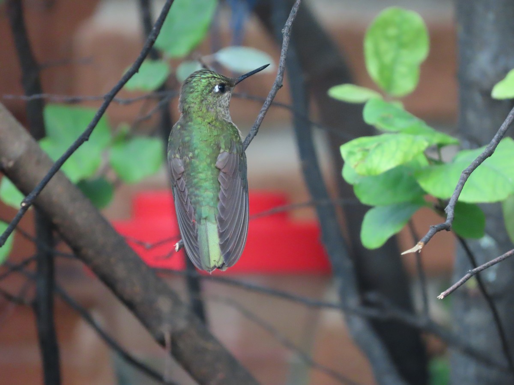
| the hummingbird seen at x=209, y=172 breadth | 1.4 inches |
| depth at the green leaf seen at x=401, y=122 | 14.7 inches |
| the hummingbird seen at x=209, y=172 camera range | 16.9 inches |
